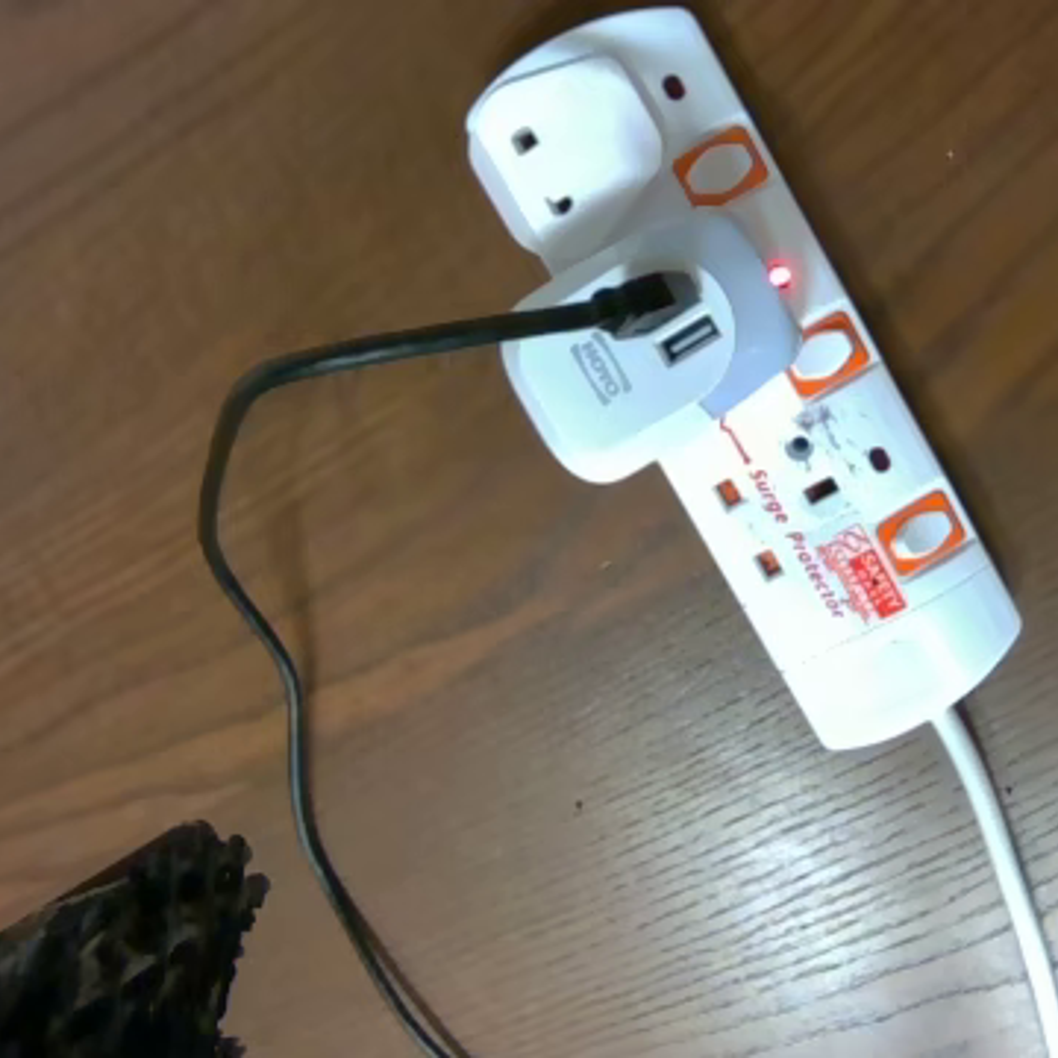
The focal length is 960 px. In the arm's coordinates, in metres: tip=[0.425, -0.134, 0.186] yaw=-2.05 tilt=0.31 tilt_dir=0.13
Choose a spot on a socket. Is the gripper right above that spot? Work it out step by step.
Socket: at (847, 559)
Going straight down, the gripper lands at: (793, 547)
Gap right in the image ≈ 0.015 m
Gap up in the image ≈ -0.002 m
Image right, in the arm's axes = (cos(yaw), sin(yaw)) = (cos(-2.05), sin(-2.05)) = (-0.461, -0.887)
Image up, in the arm's axes = (-sin(yaw), cos(yaw)) = (0.887, -0.461)
Move = gap right × image right + gap up × image up = 0.015 × (-0.461, -0.887) + (-0.002) × (0.887, -0.461) = (-0.009, -0.012) m
Goal = tip + move = (0.425, -0.134) + (-0.009, -0.012) = (0.416, -0.146) m
Distance to move = √((-0.009)² + (-0.012)²) = 0.015 m
Lined up (within 0.02 m)? 0.015 < 0.02, so yes
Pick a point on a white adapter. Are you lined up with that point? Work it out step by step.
White adapter: at (612, 383)
Going straight down, the gripper lands at: (793, 547)
Gap right in the image ≈ -0.041 m
Gap up in the image ≈ 0.045 m
Image right, in the arm's axes = (cos(yaw), sin(yaw)) = (cos(-2.05), sin(-2.05)) = (-0.461, -0.887)
Image up, in the arm's axes = (-sin(yaw), cos(yaw)) = (0.887, -0.461)
Move = gap right × image right + gap up × image up = -0.041 × (-0.461, -0.887) + 0.045 × (0.887, -0.461) = (0.059, 0.016) m
Goal = tip + move = (0.425, -0.134) + (0.059, 0.016) = (0.484, -0.118) m
Distance to move = √(0.059² + 0.016²) = 0.061 m
Lined up (within 0.02 m)? 0.061 ≥ 0.02, so no
